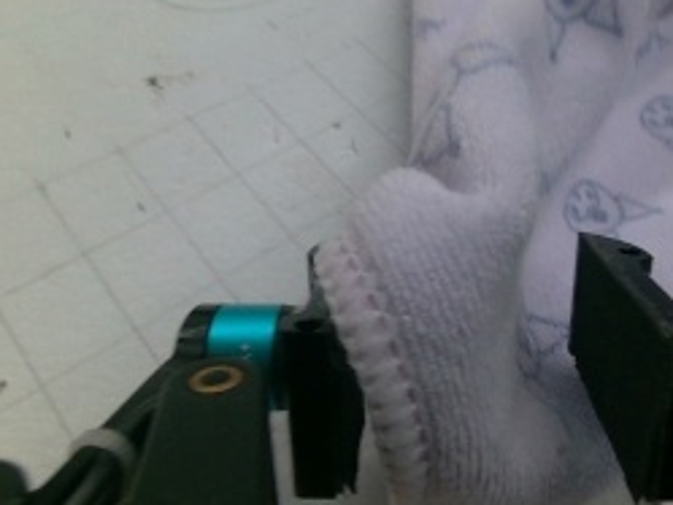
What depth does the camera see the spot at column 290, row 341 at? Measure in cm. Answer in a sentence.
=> That's 7.7cm.
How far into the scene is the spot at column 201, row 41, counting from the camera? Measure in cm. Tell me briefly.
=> 18.2cm, roughly.
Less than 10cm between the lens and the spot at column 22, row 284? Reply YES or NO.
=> NO
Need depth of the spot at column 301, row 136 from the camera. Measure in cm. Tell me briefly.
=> 16.3cm or so.
